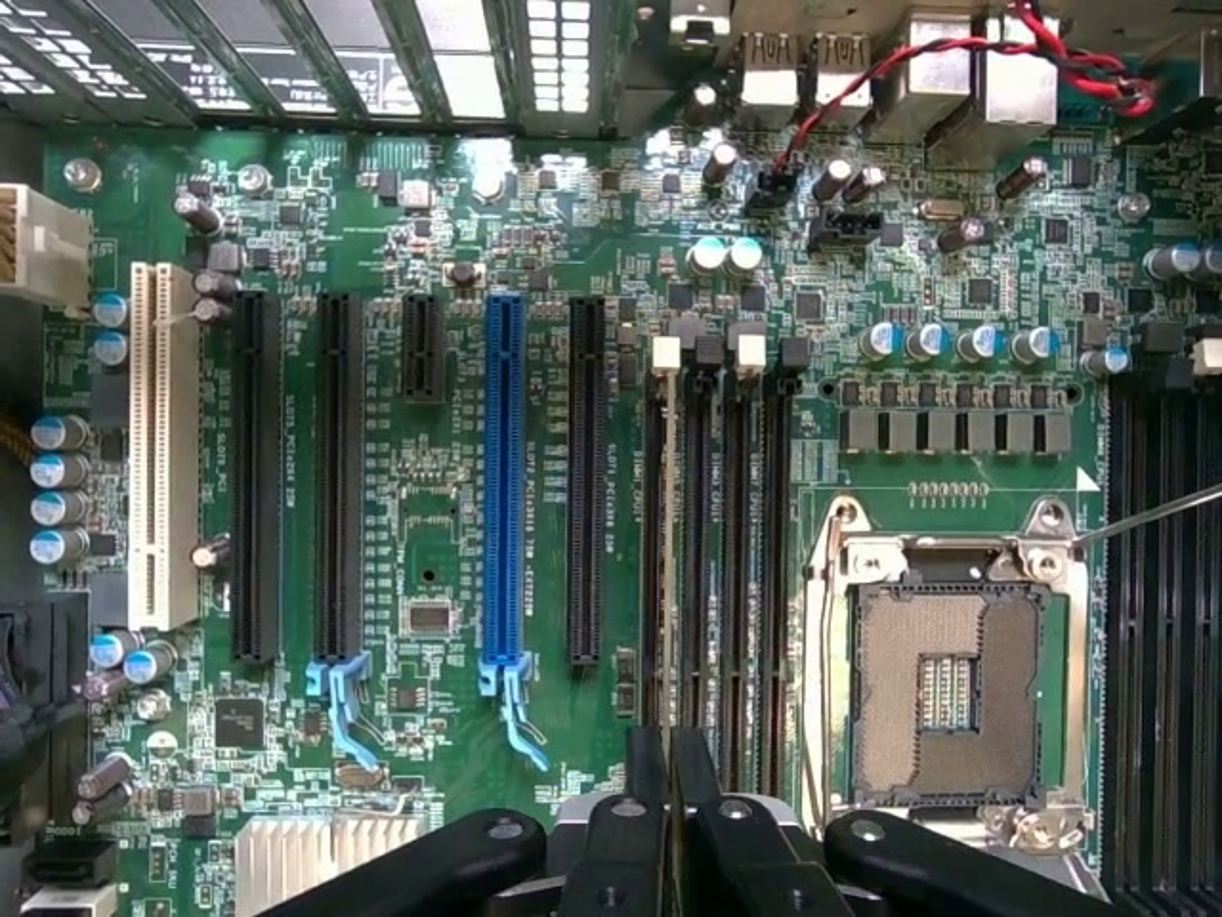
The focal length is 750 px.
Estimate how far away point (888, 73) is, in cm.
17.8
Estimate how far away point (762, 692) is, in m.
0.196
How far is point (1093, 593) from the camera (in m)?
0.201
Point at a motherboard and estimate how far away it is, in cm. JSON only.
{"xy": [468, 457], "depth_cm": 19.4}
